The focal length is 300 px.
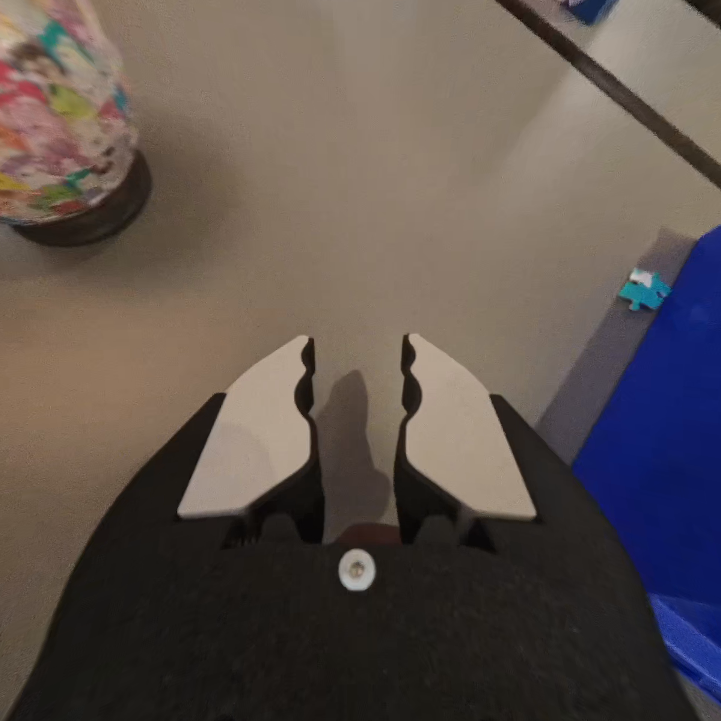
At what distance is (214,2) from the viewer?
25.1 centimetres

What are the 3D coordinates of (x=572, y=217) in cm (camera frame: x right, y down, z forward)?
(16.7, -11.2, 23.8)

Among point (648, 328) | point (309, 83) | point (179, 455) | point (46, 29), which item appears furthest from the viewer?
point (309, 83)

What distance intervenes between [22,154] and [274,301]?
0.121 m

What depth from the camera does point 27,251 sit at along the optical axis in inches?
7.44

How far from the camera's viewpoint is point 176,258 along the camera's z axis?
19.8 cm

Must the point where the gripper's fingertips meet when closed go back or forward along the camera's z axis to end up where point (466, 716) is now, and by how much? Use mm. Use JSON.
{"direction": "back", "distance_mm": 107}

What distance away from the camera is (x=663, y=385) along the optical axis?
0.564 feet

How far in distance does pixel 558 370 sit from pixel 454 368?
146mm

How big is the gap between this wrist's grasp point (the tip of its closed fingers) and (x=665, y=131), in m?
0.358

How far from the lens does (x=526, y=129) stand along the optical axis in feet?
0.835

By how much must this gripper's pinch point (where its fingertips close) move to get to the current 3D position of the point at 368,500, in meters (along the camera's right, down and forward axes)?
(0.006, 0.092, 0.034)

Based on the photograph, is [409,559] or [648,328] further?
[648,328]

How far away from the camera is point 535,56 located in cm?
27.5

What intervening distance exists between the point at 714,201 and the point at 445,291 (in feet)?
0.849

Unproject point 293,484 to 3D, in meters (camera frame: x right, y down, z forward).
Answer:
(-0.015, 0.028, 0.067)

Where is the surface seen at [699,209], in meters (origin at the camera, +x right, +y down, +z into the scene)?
(0.284, -0.126, 0.253)

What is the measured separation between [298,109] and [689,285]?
317 millimetres

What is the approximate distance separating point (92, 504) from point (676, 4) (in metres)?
0.664

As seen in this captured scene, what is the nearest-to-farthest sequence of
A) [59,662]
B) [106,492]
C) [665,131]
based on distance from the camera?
[59,662]
[106,492]
[665,131]

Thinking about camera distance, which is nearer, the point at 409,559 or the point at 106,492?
the point at 409,559

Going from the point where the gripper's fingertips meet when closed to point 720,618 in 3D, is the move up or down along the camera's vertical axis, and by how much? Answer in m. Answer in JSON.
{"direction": "down", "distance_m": 0.147}

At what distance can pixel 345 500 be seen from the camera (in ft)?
0.577

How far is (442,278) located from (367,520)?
0.542ft

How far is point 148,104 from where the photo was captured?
0.222 metres

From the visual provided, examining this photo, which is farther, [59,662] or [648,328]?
[648,328]

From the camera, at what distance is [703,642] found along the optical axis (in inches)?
5.12
